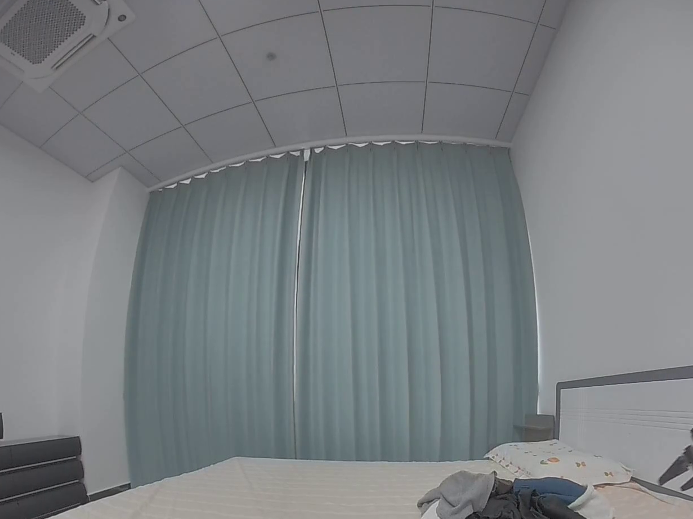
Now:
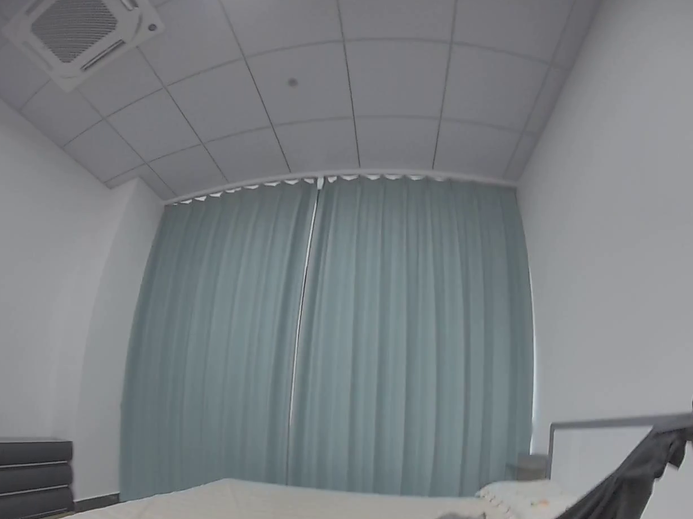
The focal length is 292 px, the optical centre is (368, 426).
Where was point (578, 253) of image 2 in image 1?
[576, 209]
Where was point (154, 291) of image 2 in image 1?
[147, 279]
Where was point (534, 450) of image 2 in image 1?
[541, 410]
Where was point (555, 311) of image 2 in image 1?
[555, 270]
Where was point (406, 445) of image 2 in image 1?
[412, 412]
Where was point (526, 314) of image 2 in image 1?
[526, 274]
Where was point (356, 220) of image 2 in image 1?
[346, 189]
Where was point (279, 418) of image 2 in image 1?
[283, 393]
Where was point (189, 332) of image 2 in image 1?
[186, 316]
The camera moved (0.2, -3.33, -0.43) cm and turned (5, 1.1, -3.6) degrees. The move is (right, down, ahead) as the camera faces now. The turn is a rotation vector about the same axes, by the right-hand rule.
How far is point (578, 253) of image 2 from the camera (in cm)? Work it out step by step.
Same point in image 1: (576, 209)
Lens distortion: too large to triangulate
Depth by eye: about 126.3 cm
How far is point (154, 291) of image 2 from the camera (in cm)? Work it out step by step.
Same point in image 1: (147, 279)
Lens distortion: too large to triangulate
Depth by eye: about 211.6 cm
